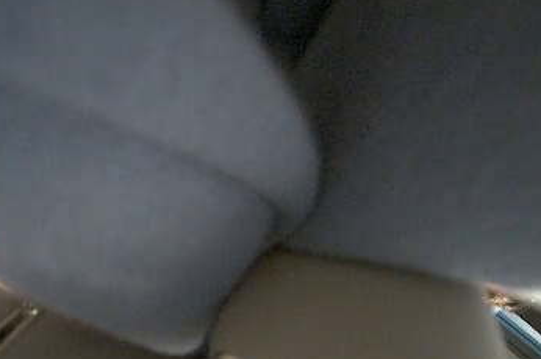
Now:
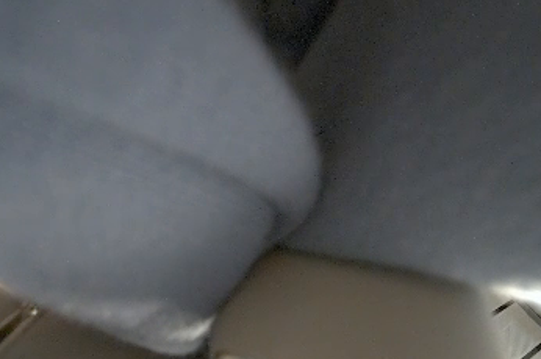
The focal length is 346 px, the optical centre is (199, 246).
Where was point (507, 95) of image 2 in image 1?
moved
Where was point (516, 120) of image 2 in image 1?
moved
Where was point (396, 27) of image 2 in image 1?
moved
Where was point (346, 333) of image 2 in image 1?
moved
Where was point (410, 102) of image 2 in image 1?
moved
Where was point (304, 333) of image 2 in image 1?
moved
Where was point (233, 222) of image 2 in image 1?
moved
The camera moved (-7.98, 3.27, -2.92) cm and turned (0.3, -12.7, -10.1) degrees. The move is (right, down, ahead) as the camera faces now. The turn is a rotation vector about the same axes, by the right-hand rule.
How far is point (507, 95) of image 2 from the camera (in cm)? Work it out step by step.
Match in image 1: it moved, so can't triangulate
Depth ≈ 4.5 cm
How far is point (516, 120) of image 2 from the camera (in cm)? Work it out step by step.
Match in image 1: it moved, so can't triangulate
Depth ≈ 4.5 cm
